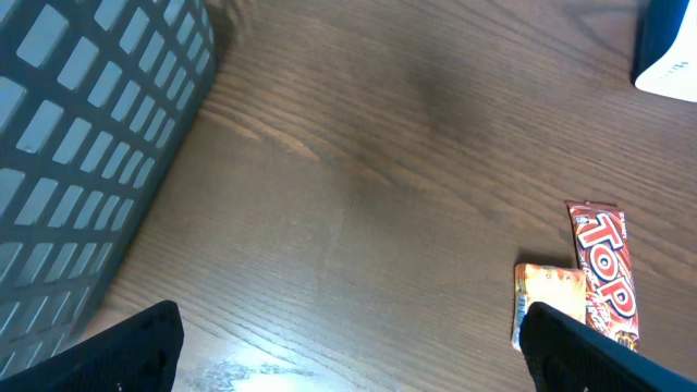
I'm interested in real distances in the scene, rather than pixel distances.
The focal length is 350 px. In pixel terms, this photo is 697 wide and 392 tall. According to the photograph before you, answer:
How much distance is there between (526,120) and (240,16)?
31.6 cm

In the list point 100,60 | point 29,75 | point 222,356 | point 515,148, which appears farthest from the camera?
point 515,148

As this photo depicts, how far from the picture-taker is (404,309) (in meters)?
0.323

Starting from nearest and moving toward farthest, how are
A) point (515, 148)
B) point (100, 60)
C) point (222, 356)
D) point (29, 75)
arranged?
point (29, 75) < point (100, 60) < point (222, 356) < point (515, 148)

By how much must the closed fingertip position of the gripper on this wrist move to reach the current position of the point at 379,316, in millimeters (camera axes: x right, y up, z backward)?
(26, -75, -226)

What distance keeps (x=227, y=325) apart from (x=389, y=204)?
18.5 cm

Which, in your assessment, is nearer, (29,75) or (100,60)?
(29,75)

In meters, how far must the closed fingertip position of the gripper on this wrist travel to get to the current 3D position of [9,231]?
0.191

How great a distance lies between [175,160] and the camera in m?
0.340

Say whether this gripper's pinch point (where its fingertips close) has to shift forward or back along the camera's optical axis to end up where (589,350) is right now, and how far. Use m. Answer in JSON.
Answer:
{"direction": "back", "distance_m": 0.026}

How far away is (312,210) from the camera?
13.23 inches

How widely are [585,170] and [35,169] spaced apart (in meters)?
0.431

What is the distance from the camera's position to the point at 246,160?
342mm

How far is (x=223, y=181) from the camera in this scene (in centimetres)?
33.8

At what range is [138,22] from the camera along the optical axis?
0.206m

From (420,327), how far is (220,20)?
1.204 ft

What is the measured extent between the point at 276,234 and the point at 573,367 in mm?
283

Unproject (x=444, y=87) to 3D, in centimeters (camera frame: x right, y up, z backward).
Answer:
(9.5, 11.2, -36.2)

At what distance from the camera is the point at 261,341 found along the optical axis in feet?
1.033

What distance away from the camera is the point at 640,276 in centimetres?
33.5

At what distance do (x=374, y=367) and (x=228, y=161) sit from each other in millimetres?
234

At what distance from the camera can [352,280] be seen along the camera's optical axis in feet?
1.070

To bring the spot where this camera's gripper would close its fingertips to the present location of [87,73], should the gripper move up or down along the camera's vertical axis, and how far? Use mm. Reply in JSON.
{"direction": "up", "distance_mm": 99}

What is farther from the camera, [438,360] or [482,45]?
[482,45]

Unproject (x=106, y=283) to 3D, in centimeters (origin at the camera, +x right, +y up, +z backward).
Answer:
(-21.6, -7.6, -30.8)

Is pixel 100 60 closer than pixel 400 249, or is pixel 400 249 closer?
pixel 100 60

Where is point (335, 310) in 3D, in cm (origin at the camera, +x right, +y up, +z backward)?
(-1.4, -10.4, -32.1)
